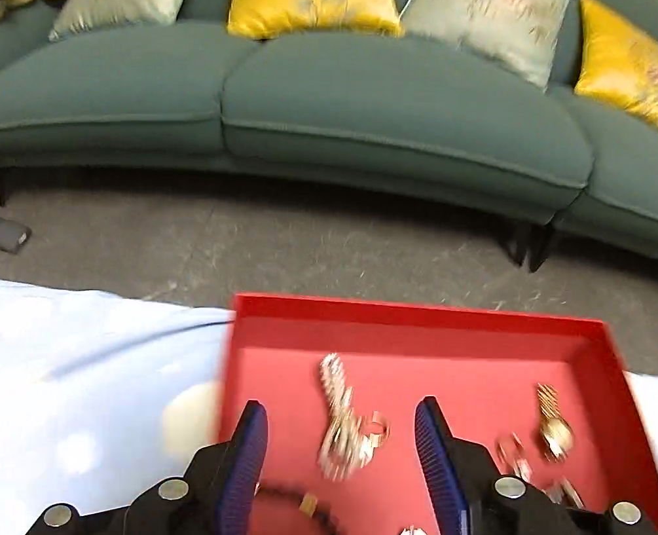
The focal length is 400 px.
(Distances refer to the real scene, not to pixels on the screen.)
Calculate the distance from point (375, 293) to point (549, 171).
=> ~0.422m
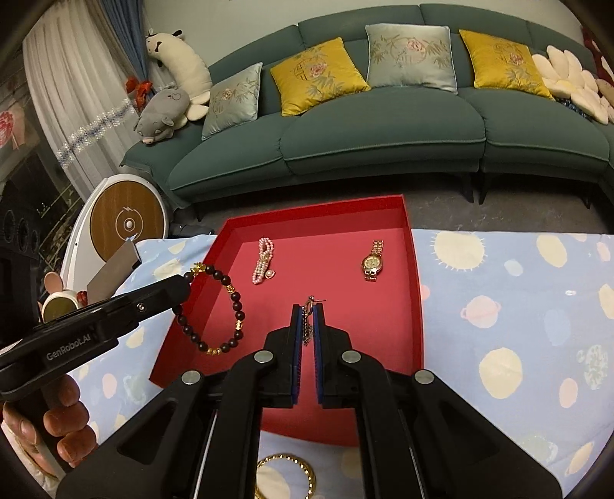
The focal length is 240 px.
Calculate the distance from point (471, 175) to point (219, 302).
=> ~0.935m
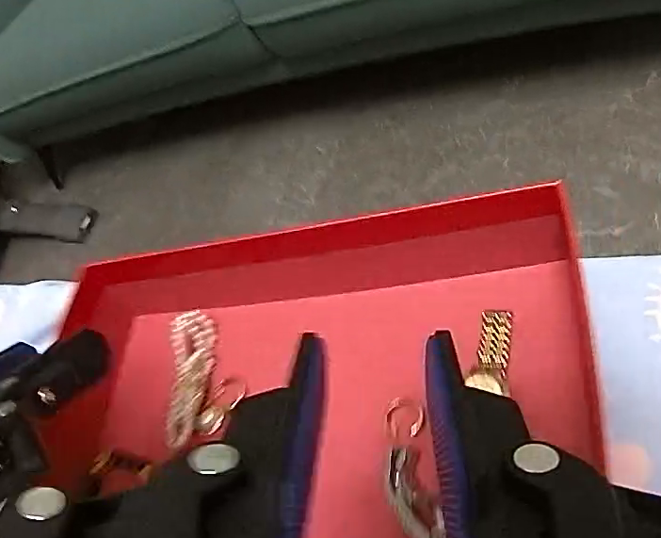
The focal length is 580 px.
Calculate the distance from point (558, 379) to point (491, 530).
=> ~0.153m
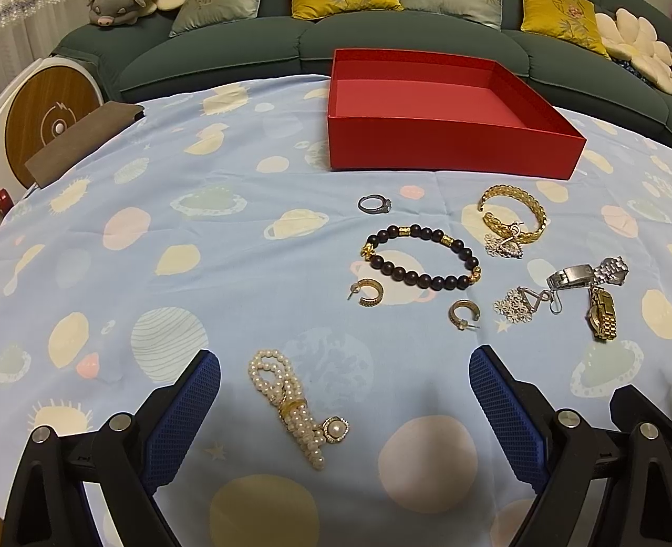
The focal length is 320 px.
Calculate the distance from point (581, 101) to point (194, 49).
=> ~1.275m
